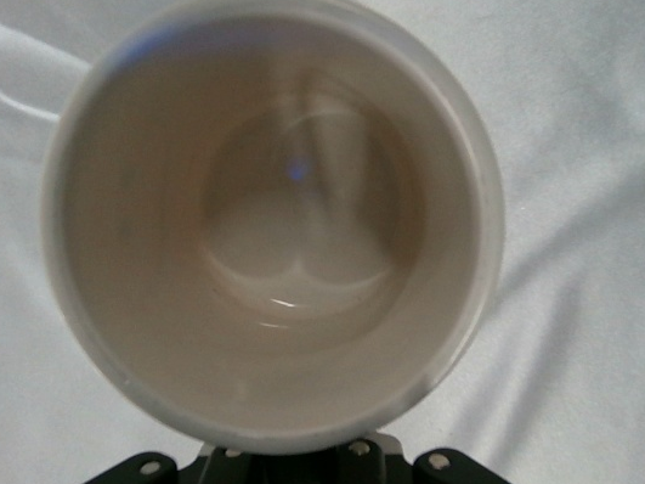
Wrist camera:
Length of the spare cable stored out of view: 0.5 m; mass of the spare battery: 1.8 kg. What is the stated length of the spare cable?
0.5 m.
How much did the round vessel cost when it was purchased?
The price of the vessel cannot be determined from the photo.
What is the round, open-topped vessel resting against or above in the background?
A pale, wrinkled fabric.
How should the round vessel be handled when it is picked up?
Grip it gently by its sides and keep it upright so that any contents do not spill.
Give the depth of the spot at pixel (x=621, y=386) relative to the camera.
Around 7.9 inches.
